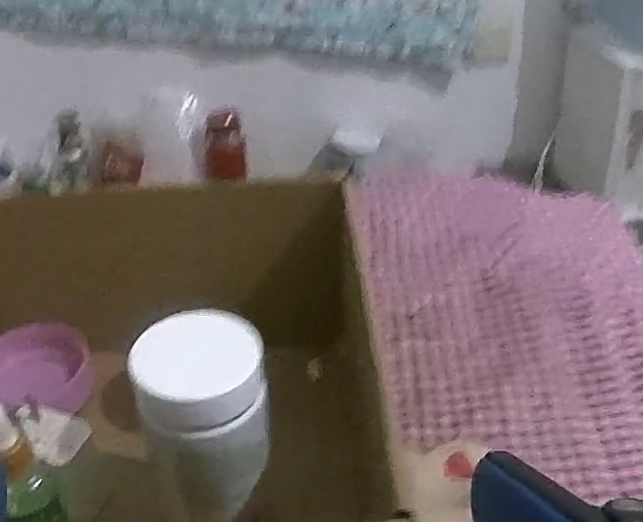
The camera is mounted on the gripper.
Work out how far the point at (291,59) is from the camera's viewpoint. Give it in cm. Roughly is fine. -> 146 centimeters
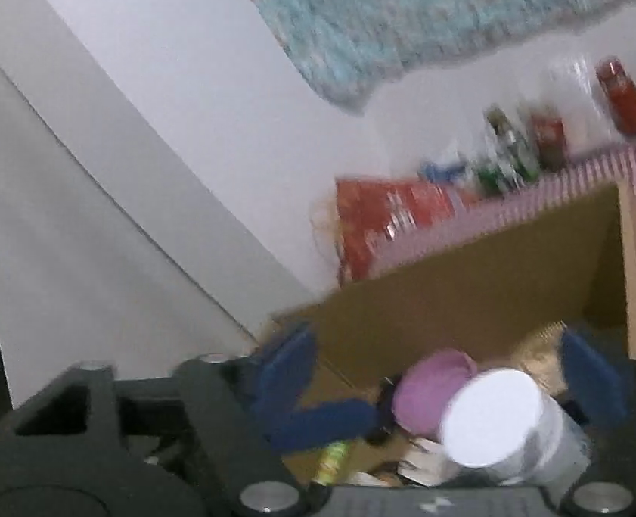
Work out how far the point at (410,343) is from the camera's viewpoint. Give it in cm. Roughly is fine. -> 46 centimeters
